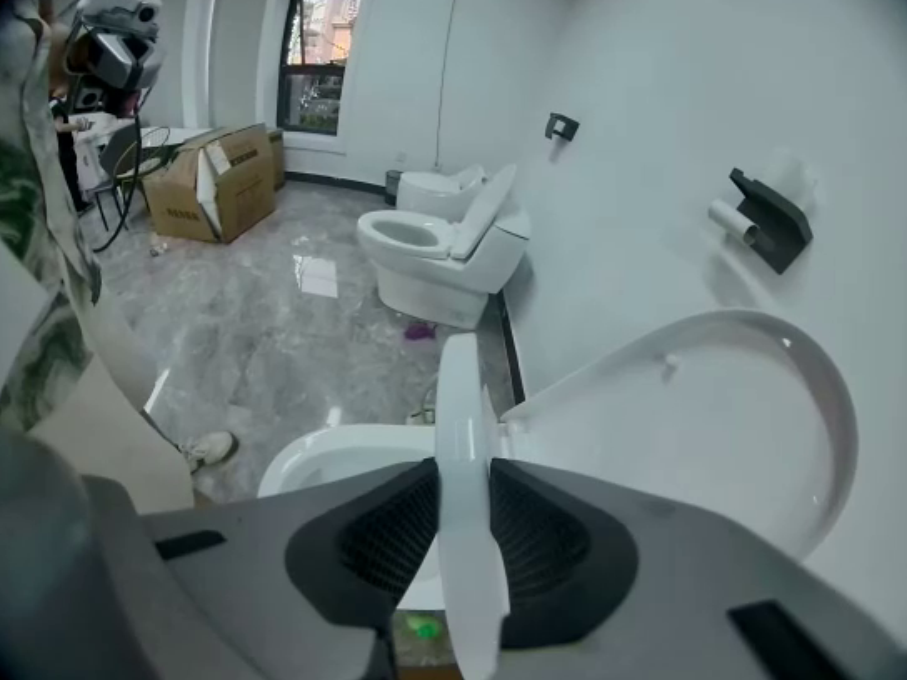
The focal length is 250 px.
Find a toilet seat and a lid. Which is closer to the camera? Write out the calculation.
Toilet seat: at (419, 235), depth ≈ 119.9 cm
Lid: at (489, 200), depth ≈ 100.0 cm
Compare the depths: 100.0 < 119.9
Answer: lid
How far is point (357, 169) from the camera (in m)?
2.05
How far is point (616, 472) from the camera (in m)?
0.34
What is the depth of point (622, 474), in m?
0.33
